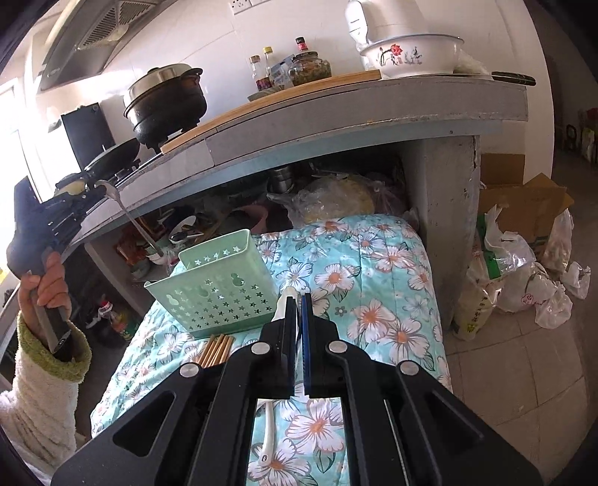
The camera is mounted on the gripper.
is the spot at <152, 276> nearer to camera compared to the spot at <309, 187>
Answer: no
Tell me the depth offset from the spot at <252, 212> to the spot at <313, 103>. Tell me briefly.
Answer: Approximately -54.9 cm.
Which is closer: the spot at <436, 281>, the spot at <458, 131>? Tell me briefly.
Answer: The spot at <458, 131>, I think.
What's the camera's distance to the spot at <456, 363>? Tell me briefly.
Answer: The spot at <456, 363> sits about 57.9 cm away.
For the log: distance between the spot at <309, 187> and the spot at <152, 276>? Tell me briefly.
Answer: They're about 81.6 cm apart.
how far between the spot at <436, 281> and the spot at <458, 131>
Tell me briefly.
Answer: That's roughly 39.6 cm.
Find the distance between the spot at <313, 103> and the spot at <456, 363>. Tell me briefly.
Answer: 86.6 cm or so.
